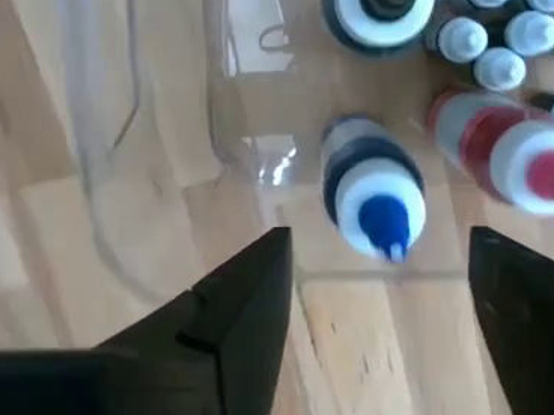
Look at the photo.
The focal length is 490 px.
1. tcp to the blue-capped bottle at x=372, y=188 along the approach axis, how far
1.6 inches ahead.
